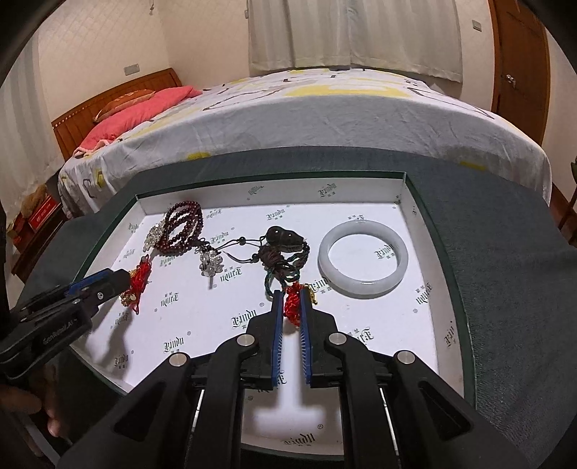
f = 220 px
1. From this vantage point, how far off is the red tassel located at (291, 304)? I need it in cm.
12 centimetres
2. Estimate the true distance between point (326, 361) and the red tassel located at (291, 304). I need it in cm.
5 centimetres
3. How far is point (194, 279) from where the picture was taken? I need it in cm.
17 centimetres
